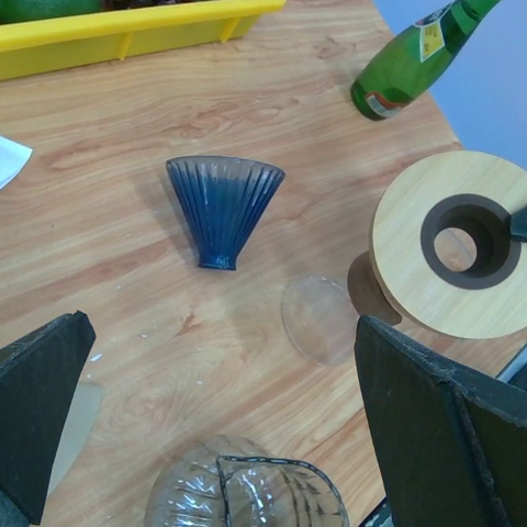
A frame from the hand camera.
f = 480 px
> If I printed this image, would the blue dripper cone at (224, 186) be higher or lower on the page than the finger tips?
Higher
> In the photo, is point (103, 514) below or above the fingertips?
Below
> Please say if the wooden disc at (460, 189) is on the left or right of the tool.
right
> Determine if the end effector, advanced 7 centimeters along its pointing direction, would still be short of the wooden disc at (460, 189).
Yes
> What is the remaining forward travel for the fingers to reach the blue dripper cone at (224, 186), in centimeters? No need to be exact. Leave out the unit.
18
